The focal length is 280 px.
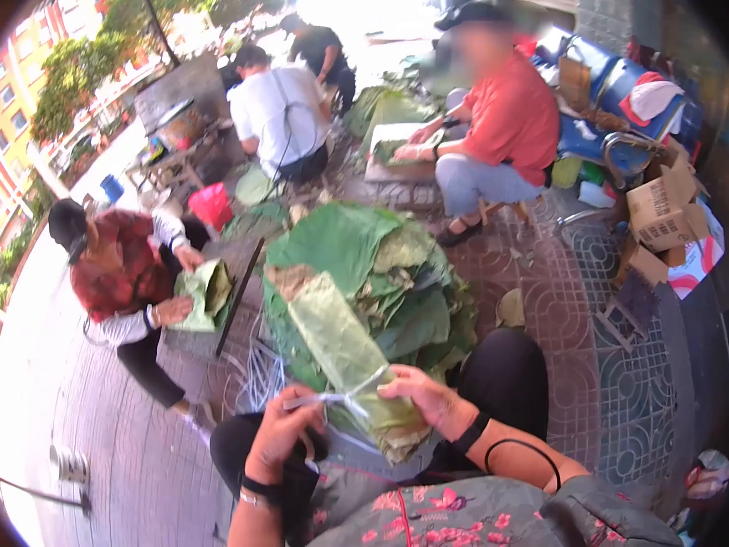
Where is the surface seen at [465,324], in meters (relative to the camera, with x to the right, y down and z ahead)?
(0.350, 0.176, 0.918)

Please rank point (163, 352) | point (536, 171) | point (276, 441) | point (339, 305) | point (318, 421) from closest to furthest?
point (276, 441)
point (318, 421)
point (339, 305)
point (536, 171)
point (163, 352)

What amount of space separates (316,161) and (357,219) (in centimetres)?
74.7

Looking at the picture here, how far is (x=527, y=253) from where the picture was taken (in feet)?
3.577

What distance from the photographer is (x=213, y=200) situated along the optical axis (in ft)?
4.706

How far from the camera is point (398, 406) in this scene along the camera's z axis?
0.358 m

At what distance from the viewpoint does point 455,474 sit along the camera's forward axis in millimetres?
327

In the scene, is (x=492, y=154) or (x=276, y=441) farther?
(x=492, y=154)

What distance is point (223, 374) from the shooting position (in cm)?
102.1

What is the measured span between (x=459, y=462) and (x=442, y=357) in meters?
0.506

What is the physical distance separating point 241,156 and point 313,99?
1.222m

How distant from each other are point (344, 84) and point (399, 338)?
2041mm

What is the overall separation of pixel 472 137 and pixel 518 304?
62.8 centimetres

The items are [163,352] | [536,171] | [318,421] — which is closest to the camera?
[318,421]

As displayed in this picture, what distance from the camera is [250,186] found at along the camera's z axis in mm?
1672

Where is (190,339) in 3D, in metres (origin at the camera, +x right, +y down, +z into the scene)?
(-0.550, 0.208, 0.747)

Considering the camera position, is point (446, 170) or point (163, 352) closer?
point (446, 170)

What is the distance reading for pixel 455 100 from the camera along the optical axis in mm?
1078

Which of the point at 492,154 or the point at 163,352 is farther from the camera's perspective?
the point at 163,352

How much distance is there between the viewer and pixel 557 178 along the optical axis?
1238mm

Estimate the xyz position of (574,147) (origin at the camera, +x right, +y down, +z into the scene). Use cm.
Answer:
(84.3, -50.7, 80.2)

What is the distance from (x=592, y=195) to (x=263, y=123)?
168.0cm

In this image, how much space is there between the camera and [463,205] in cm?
91.1
